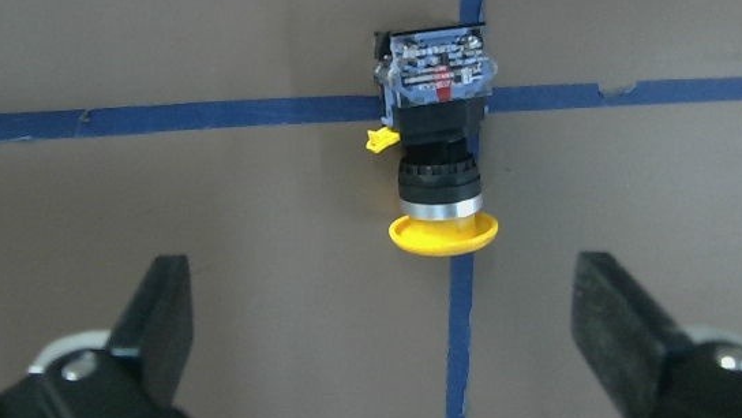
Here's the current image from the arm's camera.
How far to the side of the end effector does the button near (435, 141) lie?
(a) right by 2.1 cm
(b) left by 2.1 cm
a
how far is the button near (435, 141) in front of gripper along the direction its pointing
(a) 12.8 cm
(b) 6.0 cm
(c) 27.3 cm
b
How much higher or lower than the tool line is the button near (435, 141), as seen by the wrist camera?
Up by 1.9 cm
